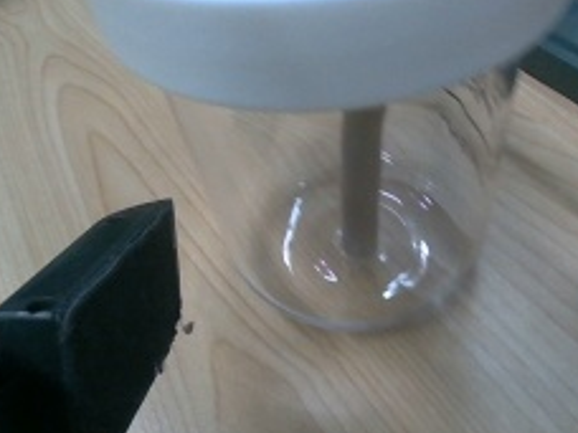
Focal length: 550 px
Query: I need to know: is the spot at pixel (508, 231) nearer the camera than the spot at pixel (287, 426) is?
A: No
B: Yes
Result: A
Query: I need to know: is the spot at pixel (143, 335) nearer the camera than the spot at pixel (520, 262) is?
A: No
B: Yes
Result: B
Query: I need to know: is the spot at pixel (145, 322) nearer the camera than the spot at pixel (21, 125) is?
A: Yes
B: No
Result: A
